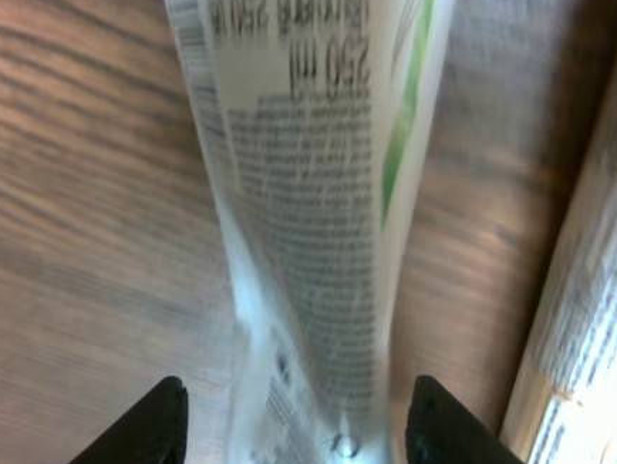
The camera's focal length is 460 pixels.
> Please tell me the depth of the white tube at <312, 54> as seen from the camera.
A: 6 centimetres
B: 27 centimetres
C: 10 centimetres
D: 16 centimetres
A
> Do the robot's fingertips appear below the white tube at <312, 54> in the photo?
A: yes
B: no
A
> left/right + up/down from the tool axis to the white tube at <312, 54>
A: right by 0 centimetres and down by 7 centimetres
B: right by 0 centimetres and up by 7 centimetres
B
